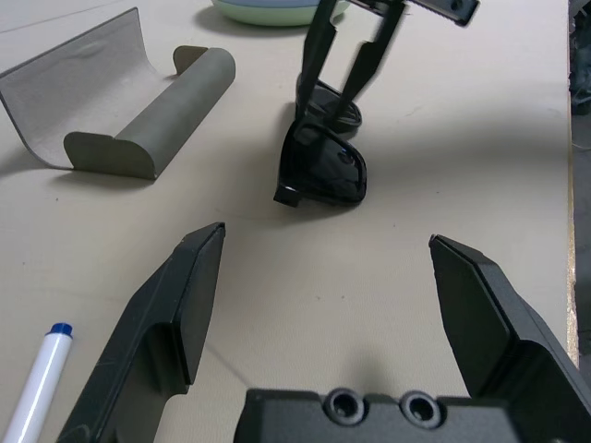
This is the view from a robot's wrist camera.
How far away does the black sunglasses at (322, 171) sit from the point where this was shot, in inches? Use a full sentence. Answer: The estimated depth of the black sunglasses at (322, 171) from the camera is 8.4 in.
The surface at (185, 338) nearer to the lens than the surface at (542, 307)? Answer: yes
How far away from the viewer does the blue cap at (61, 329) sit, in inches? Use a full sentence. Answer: In camera coordinates, the blue cap at (61, 329) has a depth of 5.7 in.
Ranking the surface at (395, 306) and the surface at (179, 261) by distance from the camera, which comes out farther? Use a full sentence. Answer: Between the surface at (395, 306) and the surface at (179, 261), the more distant from the lens is the surface at (395, 306).
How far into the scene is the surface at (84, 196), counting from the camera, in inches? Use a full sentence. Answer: Relative to the camera, the surface at (84, 196) sits at a depth of 8.6 in.
